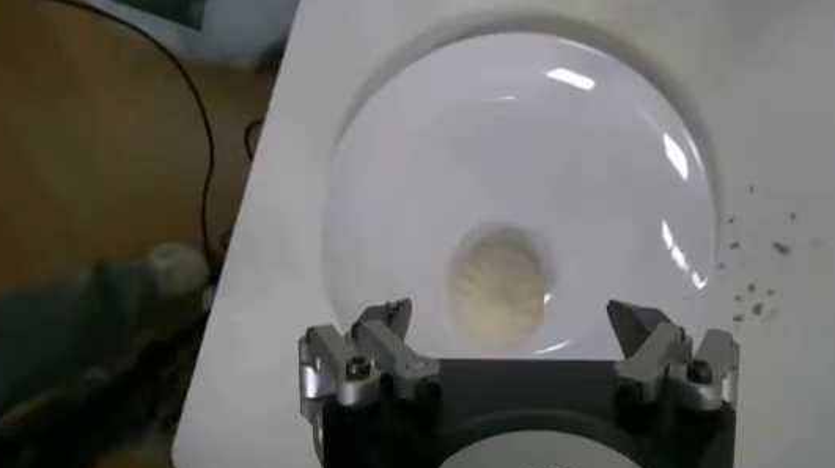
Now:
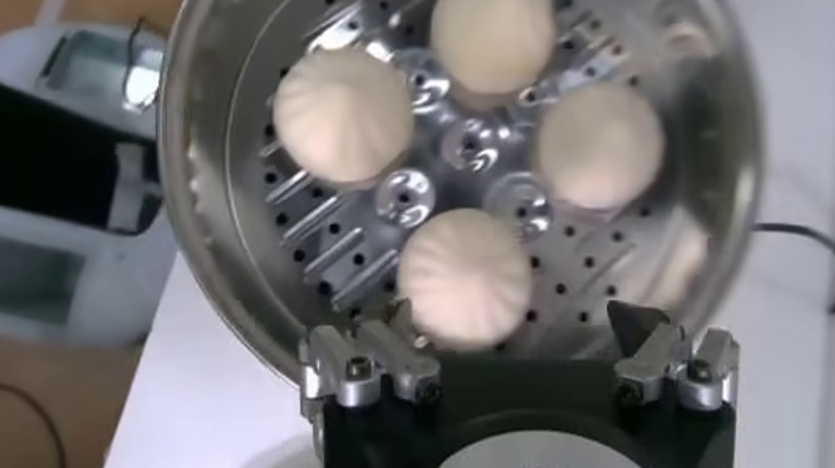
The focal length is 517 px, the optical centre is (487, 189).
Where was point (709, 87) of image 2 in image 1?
out of view
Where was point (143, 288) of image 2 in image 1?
[268, 2]
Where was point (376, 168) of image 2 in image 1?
out of view
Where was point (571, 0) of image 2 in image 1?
out of view
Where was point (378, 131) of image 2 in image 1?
out of view
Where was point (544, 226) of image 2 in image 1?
out of view
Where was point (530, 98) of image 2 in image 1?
out of view
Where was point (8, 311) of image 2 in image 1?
[151, 13]
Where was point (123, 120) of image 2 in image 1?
out of view
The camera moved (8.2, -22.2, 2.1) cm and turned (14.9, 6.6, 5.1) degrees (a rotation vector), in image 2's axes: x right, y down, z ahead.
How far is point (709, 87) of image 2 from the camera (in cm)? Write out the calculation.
In image 1: out of view, so can't triangulate
Depth: about 29.7 cm
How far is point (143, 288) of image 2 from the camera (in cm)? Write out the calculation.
In image 1: (268, 2)
Lens distortion: small
Without the rotation = (268, 2) rotated by (-14.9, -6.6, -5.1) degrees = (198, 160)
Shift in y = 160 - 288 = -128 px
Pixels from centre = 160 - 189 = -29 px
Depth = (focal length * move down - pixels from centre * move ahead) / shift = (517 * (-22.2) - (-29) * 2.1) / (-128) = (-11477.4 - (-60.9)) / (-128) = -11416.5 / (-128) = 89.2 cm
